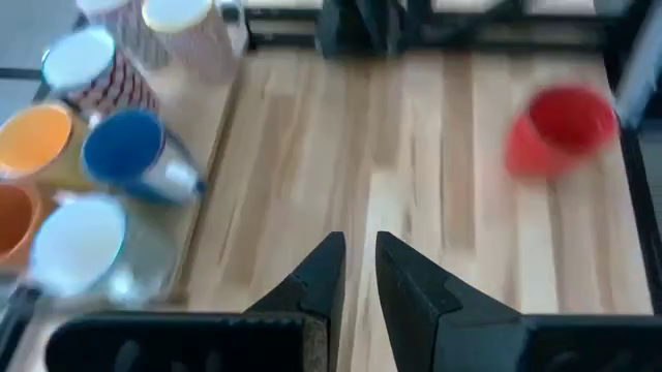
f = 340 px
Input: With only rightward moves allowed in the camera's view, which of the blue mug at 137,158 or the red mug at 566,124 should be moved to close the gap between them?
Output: The blue mug.
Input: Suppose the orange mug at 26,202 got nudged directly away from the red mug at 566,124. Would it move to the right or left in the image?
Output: Left.
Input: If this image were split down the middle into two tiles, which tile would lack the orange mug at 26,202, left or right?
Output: Right.
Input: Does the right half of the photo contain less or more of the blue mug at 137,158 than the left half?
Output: Less.
